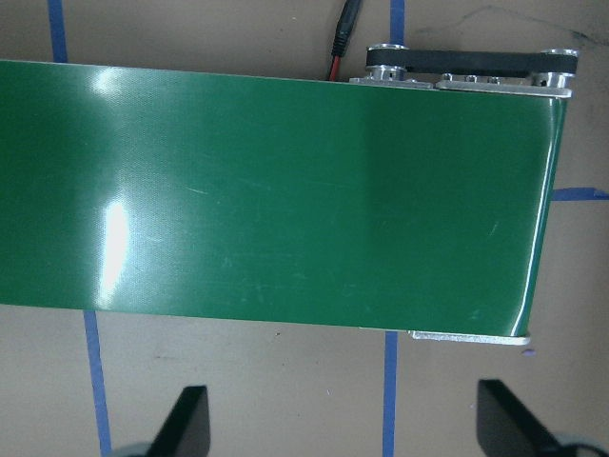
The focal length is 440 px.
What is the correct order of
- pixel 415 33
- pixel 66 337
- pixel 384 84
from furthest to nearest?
pixel 66 337 > pixel 415 33 > pixel 384 84

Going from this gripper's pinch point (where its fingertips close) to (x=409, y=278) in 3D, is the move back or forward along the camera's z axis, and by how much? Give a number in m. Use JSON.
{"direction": "forward", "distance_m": 0.117}

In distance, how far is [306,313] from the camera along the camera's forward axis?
28.0 cm

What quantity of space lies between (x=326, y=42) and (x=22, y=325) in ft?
1.080

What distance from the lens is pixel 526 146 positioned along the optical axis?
262 millimetres

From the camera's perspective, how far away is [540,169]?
26.5 centimetres

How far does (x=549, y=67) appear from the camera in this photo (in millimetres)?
254

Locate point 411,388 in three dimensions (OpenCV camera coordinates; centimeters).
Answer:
(8.6, 13.8, 37.2)

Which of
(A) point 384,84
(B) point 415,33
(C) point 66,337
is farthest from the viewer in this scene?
(C) point 66,337

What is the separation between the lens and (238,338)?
362 mm

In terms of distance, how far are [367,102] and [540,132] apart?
0.104 meters

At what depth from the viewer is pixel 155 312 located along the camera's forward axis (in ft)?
0.914

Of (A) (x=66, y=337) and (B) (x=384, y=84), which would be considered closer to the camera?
(B) (x=384, y=84)

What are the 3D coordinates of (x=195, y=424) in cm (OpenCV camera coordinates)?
(-3.3, 5.8, 12.8)

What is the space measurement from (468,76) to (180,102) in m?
0.172

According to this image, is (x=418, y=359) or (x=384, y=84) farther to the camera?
(x=418, y=359)

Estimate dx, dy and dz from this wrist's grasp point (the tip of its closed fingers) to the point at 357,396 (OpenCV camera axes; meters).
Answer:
(0.029, 0.085, 0.213)

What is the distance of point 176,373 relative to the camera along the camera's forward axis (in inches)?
14.47

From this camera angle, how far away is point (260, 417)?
37.6 centimetres

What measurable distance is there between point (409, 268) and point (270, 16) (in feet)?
0.655

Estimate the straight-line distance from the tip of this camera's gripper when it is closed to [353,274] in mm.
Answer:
121

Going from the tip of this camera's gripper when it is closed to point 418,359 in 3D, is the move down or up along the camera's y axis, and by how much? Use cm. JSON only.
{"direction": "down", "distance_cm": 5.2}

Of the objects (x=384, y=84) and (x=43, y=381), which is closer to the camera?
(x=384, y=84)

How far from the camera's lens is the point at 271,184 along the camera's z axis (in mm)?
266

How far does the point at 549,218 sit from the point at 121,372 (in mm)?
369

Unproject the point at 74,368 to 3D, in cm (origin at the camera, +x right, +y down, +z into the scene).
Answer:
(-19.7, 12.0, 36.6)

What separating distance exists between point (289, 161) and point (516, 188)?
0.454 feet
